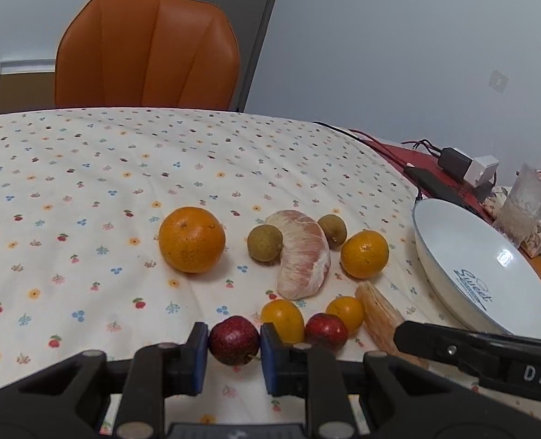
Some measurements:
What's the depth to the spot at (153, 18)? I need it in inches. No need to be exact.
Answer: 31 inches.
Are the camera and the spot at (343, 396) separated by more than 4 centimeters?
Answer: Yes.
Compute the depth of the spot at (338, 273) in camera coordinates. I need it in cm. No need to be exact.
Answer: 27 centimeters.
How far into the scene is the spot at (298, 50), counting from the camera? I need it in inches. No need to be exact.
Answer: 60 inches.
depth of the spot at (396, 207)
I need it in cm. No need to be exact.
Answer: 41 centimeters.
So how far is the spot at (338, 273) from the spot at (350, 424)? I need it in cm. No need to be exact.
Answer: 21 centimeters.
